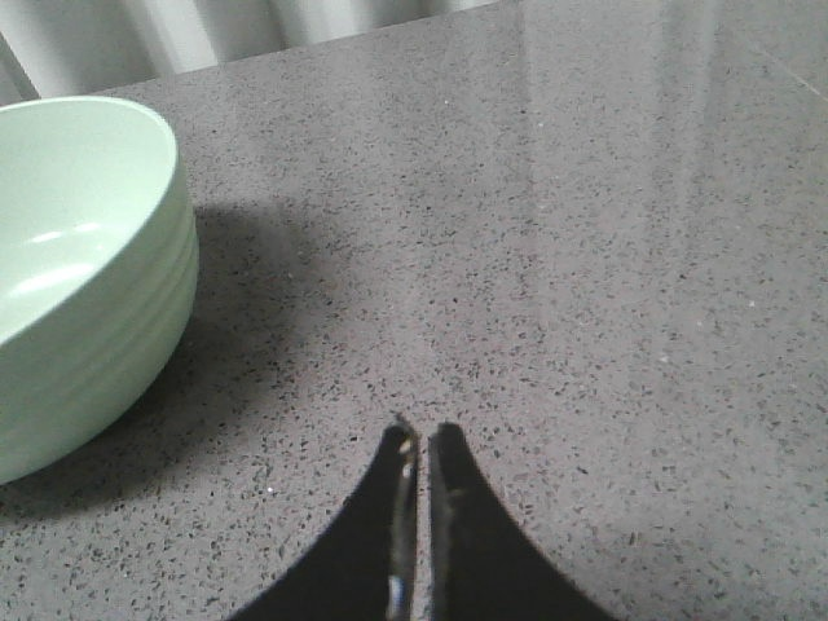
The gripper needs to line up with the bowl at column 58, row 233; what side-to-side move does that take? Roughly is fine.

left 0.19 m

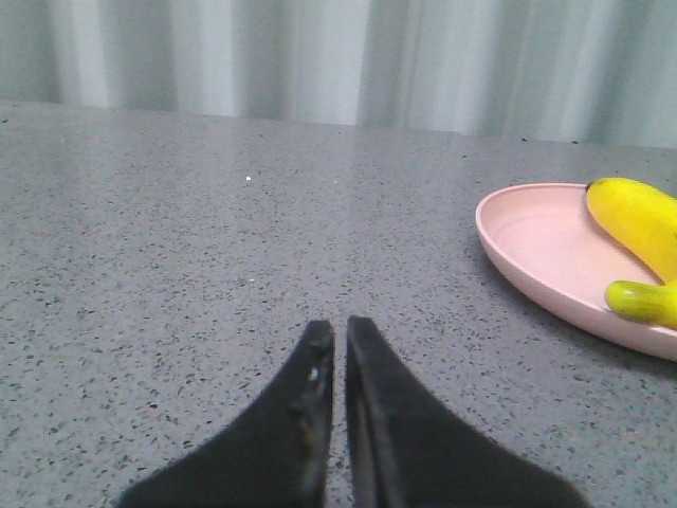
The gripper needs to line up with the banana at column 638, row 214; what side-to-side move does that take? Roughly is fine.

right 0.19 m

